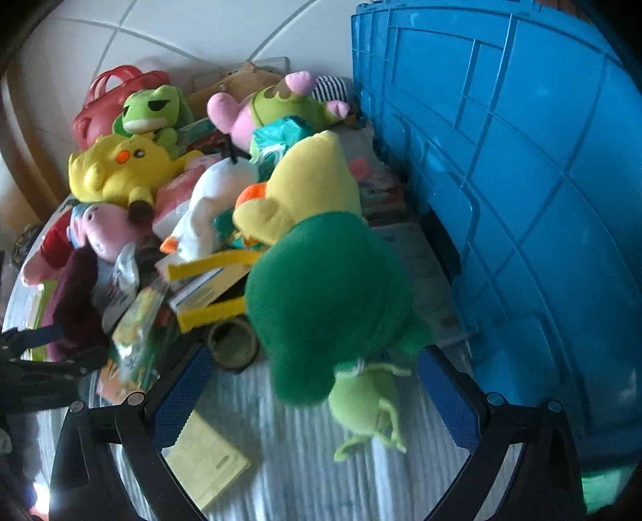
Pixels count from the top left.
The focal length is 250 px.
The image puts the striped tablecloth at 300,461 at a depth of 177 millimeters.
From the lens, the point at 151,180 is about 307 millimeters away.
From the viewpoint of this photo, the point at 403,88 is 182 millimeters away.
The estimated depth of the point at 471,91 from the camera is 100 millimeters.
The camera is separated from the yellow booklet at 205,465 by 162 millimeters.
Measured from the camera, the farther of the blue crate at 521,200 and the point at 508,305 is the point at 508,305.
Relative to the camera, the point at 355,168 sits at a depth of 298 millimeters.
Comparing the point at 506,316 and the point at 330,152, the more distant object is the point at 330,152.
